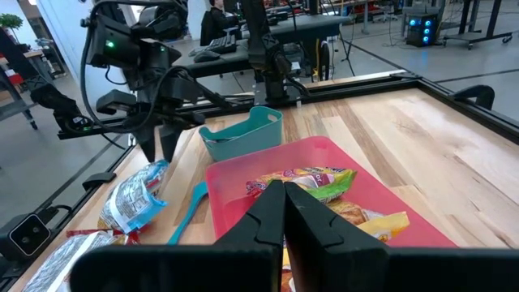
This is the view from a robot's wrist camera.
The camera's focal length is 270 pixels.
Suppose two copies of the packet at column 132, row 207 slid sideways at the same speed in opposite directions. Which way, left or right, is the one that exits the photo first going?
left

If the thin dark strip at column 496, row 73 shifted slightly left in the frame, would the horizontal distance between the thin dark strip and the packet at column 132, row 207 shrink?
yes

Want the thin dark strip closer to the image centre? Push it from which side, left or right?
right

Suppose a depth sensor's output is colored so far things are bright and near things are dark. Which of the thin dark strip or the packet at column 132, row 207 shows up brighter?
the thin dark strip

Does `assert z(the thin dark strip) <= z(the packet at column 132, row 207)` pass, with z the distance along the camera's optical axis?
no

